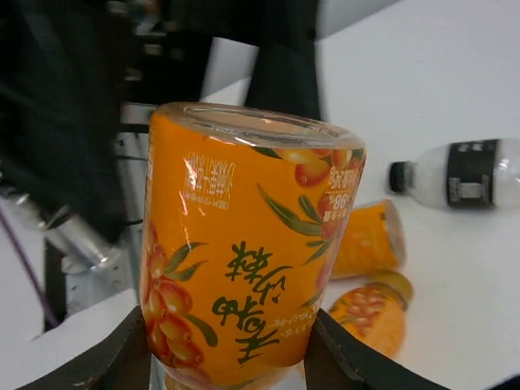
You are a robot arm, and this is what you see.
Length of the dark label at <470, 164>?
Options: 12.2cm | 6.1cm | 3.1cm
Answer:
6.1cm
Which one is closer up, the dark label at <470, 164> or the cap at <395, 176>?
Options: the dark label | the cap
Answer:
the dark label
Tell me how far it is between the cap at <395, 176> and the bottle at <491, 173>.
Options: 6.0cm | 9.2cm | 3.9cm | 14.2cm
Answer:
9.2cm
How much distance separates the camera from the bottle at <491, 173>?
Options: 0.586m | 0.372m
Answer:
0.372m
